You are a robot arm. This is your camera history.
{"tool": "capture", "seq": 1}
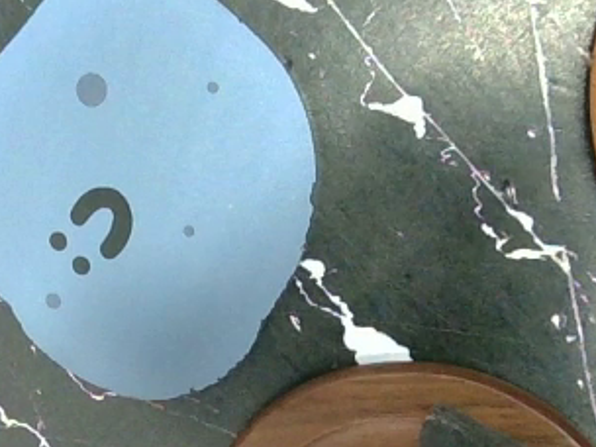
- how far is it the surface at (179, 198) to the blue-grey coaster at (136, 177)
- 0.011 m.
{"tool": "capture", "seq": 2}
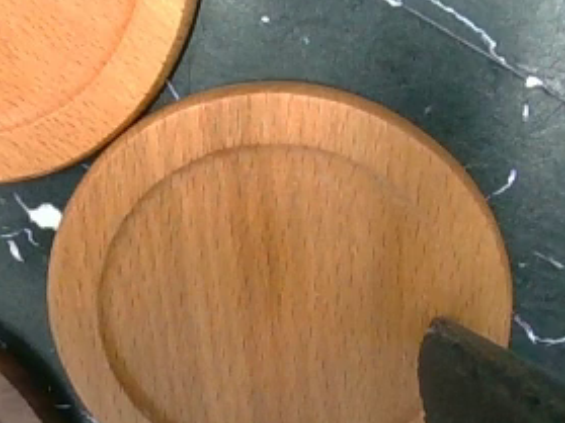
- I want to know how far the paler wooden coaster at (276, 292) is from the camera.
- 0.152 m.
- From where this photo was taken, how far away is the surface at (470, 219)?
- 0.144 m.
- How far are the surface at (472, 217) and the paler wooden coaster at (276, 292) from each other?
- 0.038 m.
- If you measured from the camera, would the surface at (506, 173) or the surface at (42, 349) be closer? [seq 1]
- The surface at (506, 173).
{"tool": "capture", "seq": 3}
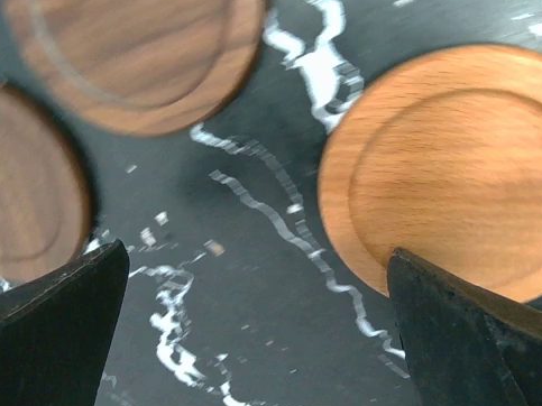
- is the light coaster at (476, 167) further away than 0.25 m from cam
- No.
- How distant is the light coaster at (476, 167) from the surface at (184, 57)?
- 0.096 m.
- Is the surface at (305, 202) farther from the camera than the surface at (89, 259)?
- Yes.
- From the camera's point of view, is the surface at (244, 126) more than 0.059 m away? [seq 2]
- Yes.
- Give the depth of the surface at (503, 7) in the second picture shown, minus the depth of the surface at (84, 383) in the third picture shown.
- 0.029 m.
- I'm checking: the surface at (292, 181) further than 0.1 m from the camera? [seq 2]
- Yes.
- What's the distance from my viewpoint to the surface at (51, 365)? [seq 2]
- 0.169 m.
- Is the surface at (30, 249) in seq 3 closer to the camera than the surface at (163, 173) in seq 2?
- No.
